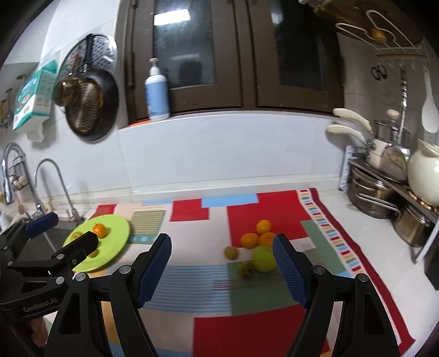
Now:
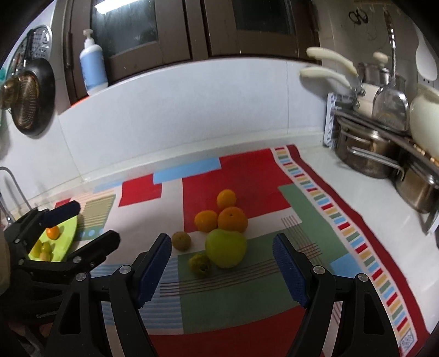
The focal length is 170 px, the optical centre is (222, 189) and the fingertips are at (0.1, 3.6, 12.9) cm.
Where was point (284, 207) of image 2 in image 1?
[303, 236]
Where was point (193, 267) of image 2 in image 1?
[242, 271]
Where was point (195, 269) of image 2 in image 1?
[243, 272]
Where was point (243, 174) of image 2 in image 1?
[275, 209]
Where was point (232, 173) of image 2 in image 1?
[266, 207]
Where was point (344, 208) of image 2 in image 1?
[347, 240]
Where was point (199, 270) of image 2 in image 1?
[246, 272]
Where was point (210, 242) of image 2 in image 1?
[257, 253]
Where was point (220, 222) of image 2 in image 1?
[261, 242]
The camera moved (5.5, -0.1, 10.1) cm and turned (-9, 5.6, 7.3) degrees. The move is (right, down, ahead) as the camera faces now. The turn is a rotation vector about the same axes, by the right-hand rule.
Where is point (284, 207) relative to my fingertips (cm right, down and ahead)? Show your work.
Same point in image 1: (303, 236)
Lens distortion: too large to triangulate
Estimated depth ≈ 26.6 cm
Right of the camera ≈ 10.4 cm
Down from the camera ≈ 3.0 cm
Offset = (right, down, depth) − fingertips = (10.4, 3.0, 26.6) − (0.1, 3.6, 12.9) = (10.3, -0.6, 13.7) cm
Would closing now pinch that exact spot? no
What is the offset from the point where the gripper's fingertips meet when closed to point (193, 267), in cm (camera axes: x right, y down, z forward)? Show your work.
Same point in image 1: (242, 271)
Lens distortion: too large to triangulate
Estimated depth ≈ 18.0 cm
Right of the camera ≈ -3.3 cm
Down from the camera ≈ 9.2 cm
Offset = (right, down, depth) − fingertips = (-3.3, 9.2, 18.0) − (0.1, 3.6, 12.9) = (-3.4, 5.6, 5.1) cm
Would closing now pinch that exact spot? no
